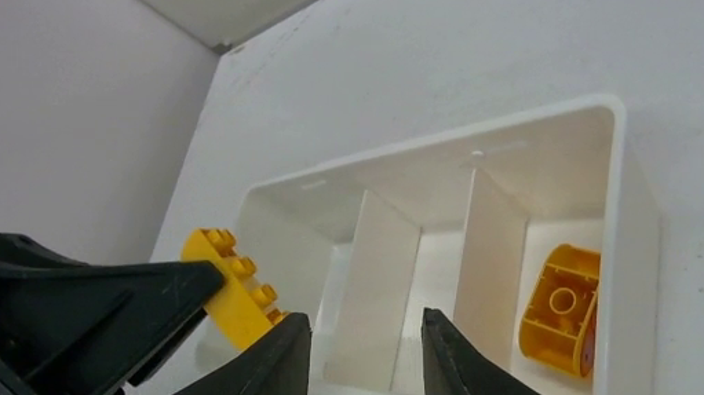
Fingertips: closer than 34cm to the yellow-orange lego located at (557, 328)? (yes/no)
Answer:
Yes
